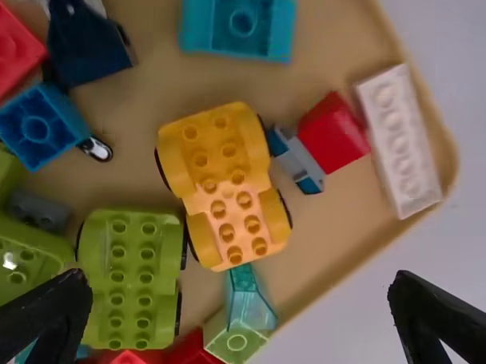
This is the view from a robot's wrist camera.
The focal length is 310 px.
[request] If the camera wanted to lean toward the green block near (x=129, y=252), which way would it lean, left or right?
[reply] left
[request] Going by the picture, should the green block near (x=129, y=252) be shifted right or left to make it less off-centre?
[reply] right
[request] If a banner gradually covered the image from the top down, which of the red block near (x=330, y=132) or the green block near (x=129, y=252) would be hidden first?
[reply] the red block
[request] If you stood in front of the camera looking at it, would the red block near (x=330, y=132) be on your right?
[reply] no
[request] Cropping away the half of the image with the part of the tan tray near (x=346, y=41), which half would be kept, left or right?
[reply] left
